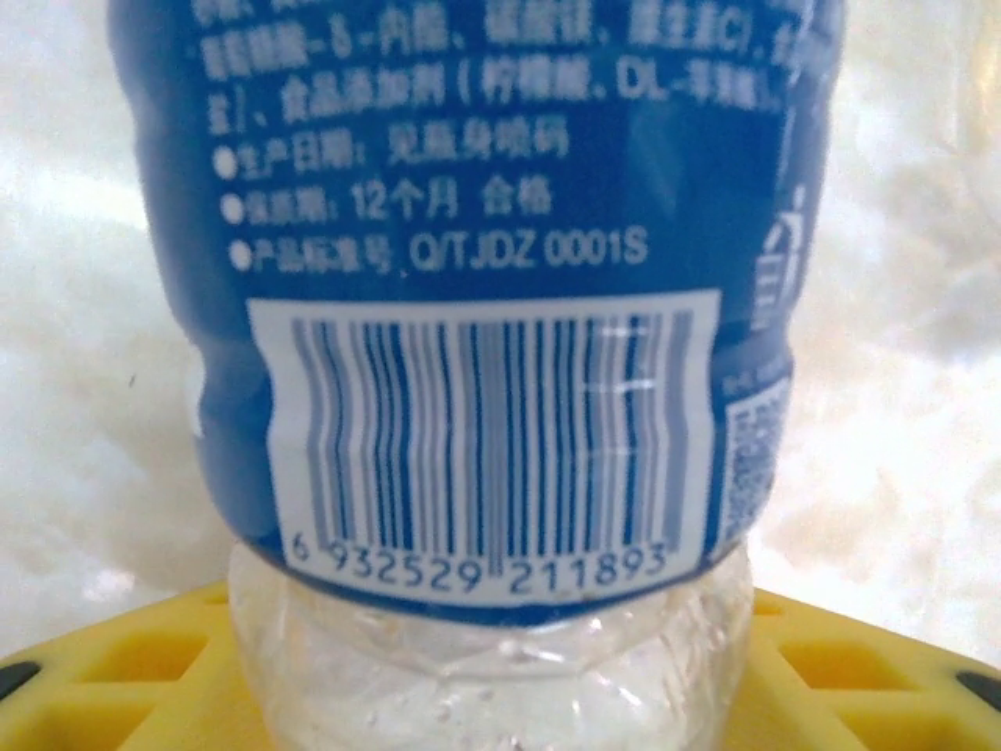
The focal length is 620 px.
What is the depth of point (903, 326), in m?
0.126
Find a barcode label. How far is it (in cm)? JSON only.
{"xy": [477, 452], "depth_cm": 5.5}
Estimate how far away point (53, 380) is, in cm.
9.5
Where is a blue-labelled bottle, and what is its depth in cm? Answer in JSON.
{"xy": [485, 243], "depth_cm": 5.1}
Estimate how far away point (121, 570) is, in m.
0.106
